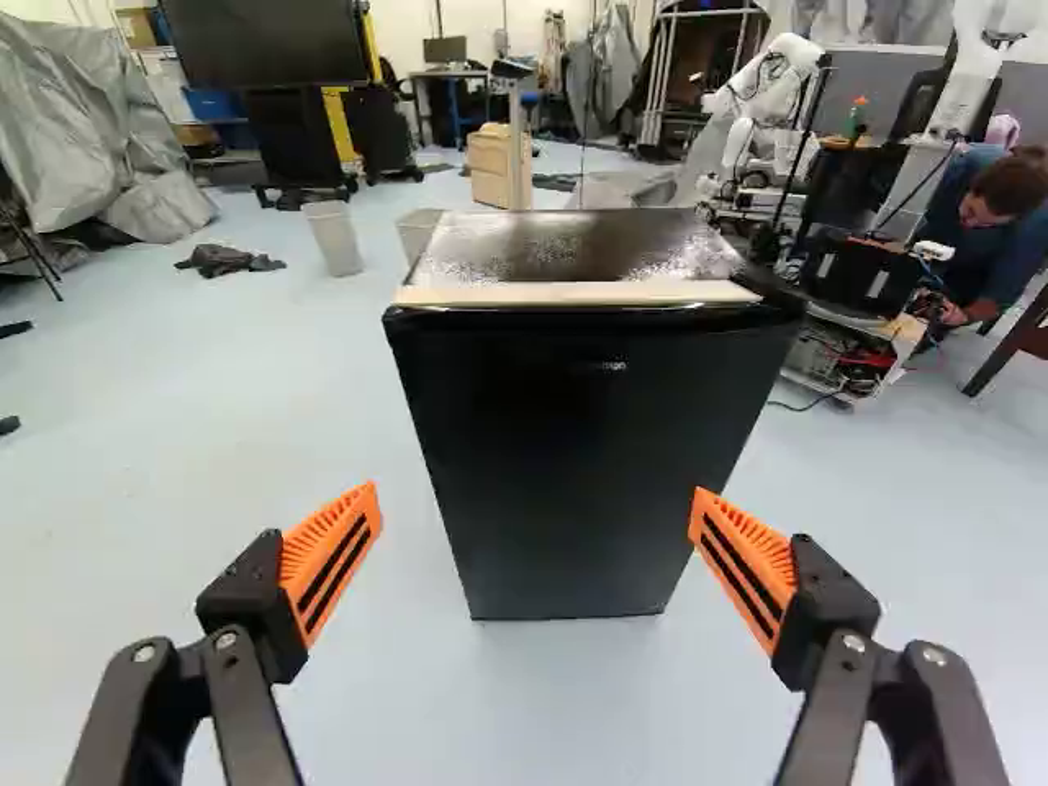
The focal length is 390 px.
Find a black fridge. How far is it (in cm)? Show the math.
Location: (573, 444)
Edges: (411, 416), (759, 412)
Apparent size = sqrt((759 - 411)^2 + (416 - 412)^2) = 348 px
True size: about 46.4 cm
Depth = focal length * true size / apparent size = 390 * 46.4 / 348 = 52.0 cm
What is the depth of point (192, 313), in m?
2.230
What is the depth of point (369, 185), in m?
4.800
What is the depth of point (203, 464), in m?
1.346
